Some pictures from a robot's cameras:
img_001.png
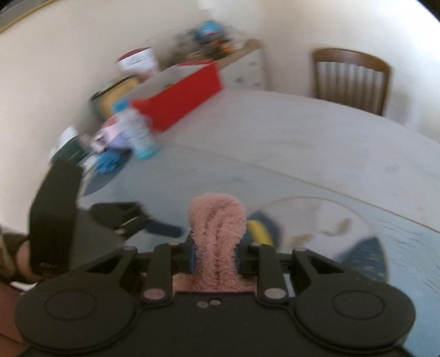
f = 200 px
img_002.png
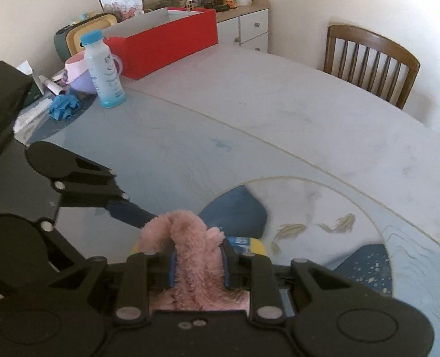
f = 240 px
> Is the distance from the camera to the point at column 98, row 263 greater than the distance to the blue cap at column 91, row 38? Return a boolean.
false
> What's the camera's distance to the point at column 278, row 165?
32 cm
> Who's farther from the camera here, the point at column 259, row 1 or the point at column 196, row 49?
the point at column 259, row 1
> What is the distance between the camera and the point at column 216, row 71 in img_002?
50 cm
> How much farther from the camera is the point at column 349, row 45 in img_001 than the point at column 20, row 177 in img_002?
57 cm
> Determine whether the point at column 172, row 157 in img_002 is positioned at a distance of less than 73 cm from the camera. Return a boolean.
true
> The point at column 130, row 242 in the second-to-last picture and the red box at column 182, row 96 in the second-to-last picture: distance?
43 cm
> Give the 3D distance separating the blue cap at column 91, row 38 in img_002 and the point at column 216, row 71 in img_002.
28 cm
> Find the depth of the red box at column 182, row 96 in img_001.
56 cm
